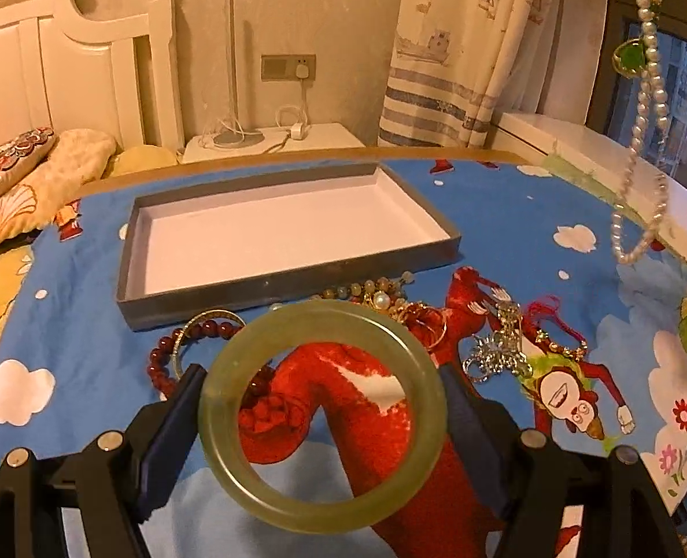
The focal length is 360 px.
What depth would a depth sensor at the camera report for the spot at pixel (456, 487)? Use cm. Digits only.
17.3
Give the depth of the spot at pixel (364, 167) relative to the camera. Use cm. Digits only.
42.3
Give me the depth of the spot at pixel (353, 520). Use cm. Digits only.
8.4
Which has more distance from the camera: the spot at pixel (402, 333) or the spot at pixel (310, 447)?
spot at pixel (310, 447)
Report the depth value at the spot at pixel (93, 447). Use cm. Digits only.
6.2
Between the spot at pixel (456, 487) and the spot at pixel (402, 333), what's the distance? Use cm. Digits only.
12.4
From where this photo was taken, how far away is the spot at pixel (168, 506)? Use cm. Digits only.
14.7
